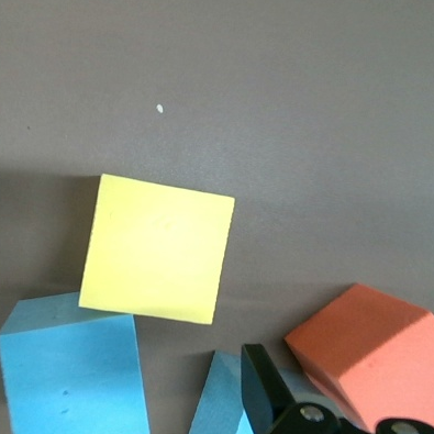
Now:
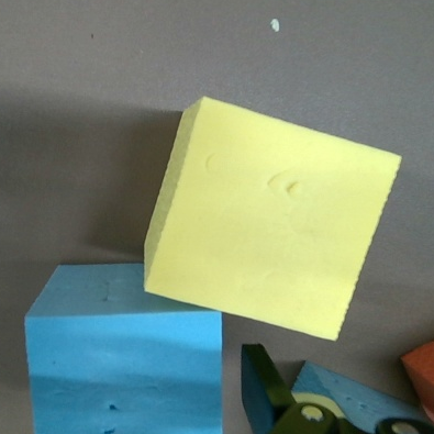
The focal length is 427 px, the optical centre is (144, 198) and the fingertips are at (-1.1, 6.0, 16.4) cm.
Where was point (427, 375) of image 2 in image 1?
[298, 346]
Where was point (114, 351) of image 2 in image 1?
[63, 351]
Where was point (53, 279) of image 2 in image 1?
[16, 310]
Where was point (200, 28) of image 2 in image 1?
[107, 115]
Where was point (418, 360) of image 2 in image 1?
[294, 338]
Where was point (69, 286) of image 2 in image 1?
[28, 313]
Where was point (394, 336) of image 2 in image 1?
[277, 322]
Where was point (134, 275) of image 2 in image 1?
[75, 299]
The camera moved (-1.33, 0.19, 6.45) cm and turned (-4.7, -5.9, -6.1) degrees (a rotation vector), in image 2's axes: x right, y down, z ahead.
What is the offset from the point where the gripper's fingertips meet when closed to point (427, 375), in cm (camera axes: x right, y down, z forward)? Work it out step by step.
In image 1: (298, 346)
Lens distortion: small
With the camera's turn undone = (298, 346) rotated by (4.7, 5.9, 6.1) degrees = (329, 331)
Shift in x = 329 - 427 = -98 px
Pixels from centre = 329 - 144 = 185 px
Depth = (focal length * move right - pixels from centre * move ahead) / shift = (427 * (-1.33) - 185 * 6.45) / (-98) = (-567.91 - 1193.25) / (-98) = -1761.16 / (-98) = 18.0 cm
Right of the camera ≈ 12.1 cm
Down from the camera ≈ 7.6 cm
From the fingertips = (right, down, depth) - fingertips = (12.1, 7.6, 18.0) - (-1.1, 6.0, 16.4) = (13.2, 1.6, 1.6) cm
If I closed now, would that point be between the fingertips? no
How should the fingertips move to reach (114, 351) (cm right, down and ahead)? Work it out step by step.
In image 1: (63, 351)
Lens distortion: small
With the camera's turn undone = (63, 351) rotated by (4.7, 5.9, 6.1) degrees = (96, 304)
Shift in y = 304 - 351 = -47 px
Pixels from centre = 304 - 198 = 106 px
Depth = (focal length * move down - pixels from centre * move ahead) / shift = (427 * 0.19 - 106 * 6.45) / (-47) = (81.13 - 683.7) / (-47) = -602.57 / (-47) = 12.8 cm
Right of the camera = (x - centre x) * depth / focal length = (114 - 144) * 12.8 / 427 = -0.9 cm
Down from the camera = (y - centre y) * depth / focal length = (351 - 198) * 12.8 / 427 = 4.6 cm
From the fingertips = (right, down, depth) - fingertips = (-0.9, 4.6, 12.8) - (-1.1, 6.0, 16.4) = (0.2, -1.4, -3.6) cm
If I closed now, would that point be between the fingertips? maybe
